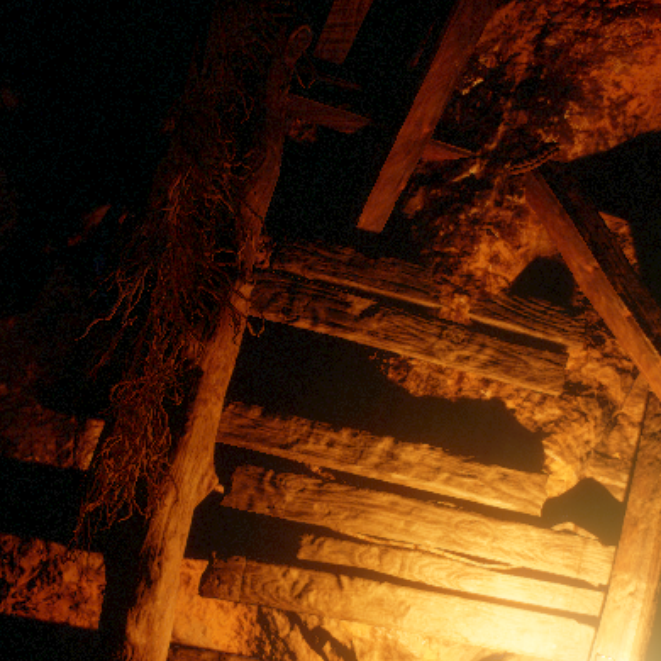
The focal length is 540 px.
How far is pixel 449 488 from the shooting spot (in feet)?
10.1

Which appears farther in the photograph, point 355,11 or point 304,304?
point 304,304

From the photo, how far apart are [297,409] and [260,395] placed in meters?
0.24

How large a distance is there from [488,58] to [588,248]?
3.40 feet

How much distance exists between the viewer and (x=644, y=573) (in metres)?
3.04

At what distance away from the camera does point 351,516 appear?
2.91m

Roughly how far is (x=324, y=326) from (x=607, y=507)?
221cm

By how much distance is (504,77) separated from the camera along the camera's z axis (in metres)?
2.91

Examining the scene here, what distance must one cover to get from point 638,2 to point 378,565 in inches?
108

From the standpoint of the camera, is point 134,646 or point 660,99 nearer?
point 134,646

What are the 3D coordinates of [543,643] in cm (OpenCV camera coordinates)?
(122, 182, 313)

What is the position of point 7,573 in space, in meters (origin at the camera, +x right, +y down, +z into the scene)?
(-1.83, 1.37, 2.70)

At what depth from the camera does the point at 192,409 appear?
2383 mm

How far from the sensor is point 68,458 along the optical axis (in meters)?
2.86

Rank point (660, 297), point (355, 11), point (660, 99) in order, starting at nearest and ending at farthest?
point (355, 11) → point (660, 99) → point (660, 297)

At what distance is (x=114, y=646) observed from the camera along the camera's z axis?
6.89ft

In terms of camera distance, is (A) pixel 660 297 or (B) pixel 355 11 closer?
(B) pixel 355 11

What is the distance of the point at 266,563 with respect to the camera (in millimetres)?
2744

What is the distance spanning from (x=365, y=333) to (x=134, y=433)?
1430mm

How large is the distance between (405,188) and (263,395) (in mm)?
1424

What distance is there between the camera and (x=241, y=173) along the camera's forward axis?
2.65 meters

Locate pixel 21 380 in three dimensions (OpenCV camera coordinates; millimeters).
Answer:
(-1722, 274, 2794)

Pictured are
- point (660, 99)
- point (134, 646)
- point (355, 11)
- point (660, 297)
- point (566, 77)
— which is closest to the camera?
point (134, 646)
